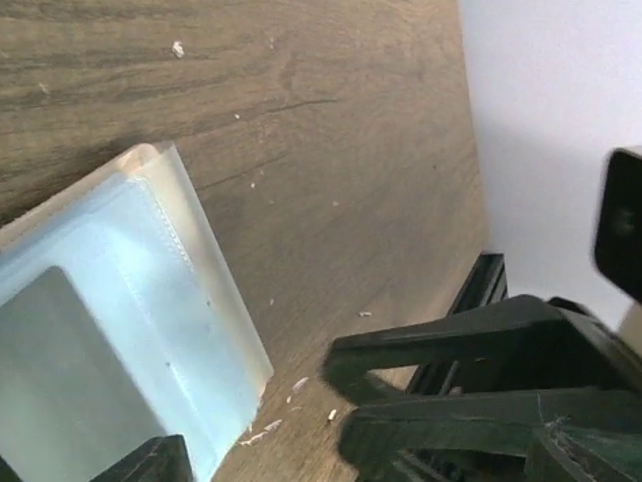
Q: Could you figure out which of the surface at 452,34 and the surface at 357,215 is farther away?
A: The surface at 452,34.
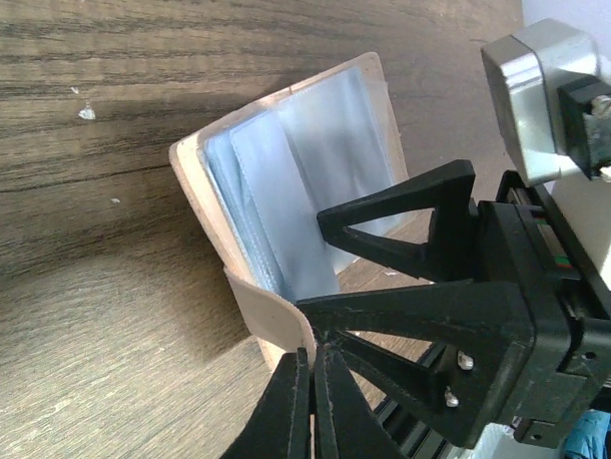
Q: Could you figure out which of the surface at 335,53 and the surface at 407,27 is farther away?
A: The surface at 407,27.
